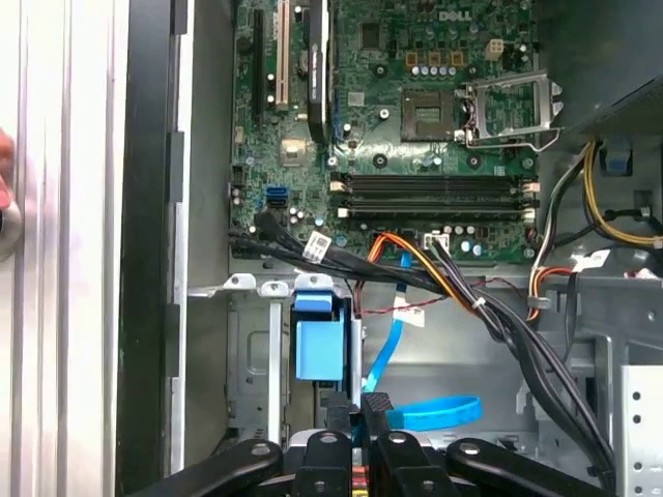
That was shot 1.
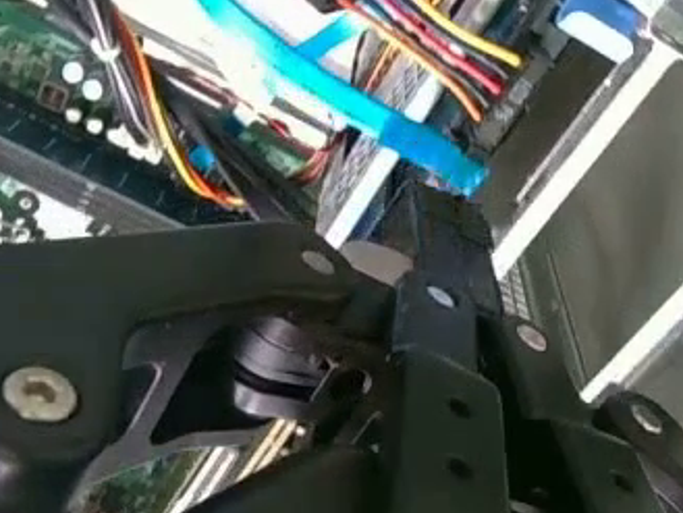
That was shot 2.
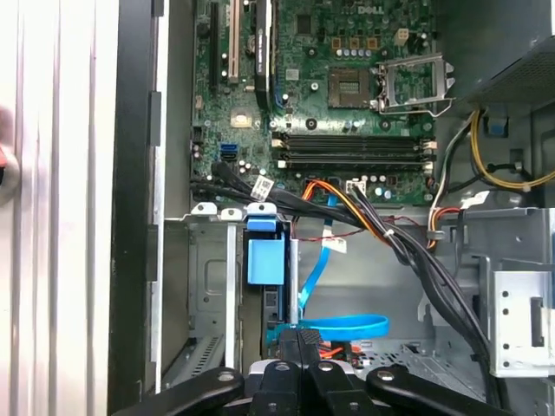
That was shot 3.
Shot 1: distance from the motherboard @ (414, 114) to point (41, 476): 0.437m
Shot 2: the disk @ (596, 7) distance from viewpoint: 0.174m
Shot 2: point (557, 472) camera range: 0.095m
